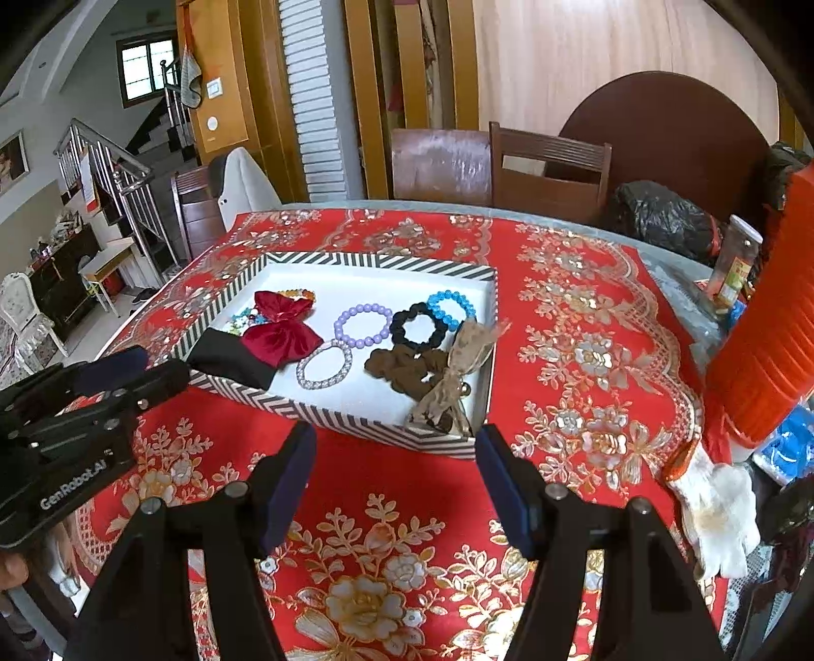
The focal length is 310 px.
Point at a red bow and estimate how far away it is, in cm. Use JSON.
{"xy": [284, 340], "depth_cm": 29.7}
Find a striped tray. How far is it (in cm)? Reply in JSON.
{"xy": [394, 434], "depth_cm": 22.5}
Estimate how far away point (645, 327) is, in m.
0.311
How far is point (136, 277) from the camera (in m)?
2.094
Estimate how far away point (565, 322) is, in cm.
33.0
